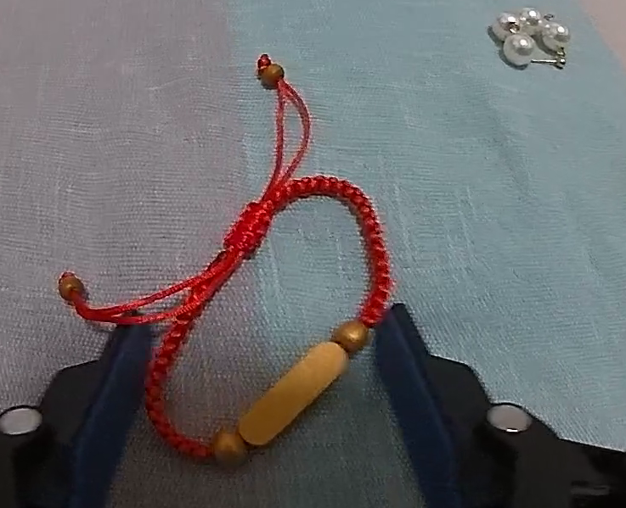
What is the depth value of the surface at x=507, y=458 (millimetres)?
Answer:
Approximately 74 millimetres.
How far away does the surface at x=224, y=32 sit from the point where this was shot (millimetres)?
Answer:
Approximately 155 millimetres.
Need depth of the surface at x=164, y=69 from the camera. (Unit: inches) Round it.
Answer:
Approximately 6 inches.
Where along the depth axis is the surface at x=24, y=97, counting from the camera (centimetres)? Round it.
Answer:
Approximately 14 centimetres.
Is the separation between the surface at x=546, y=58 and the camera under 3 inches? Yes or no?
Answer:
No.
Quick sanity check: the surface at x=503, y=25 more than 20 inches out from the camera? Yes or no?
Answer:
No.
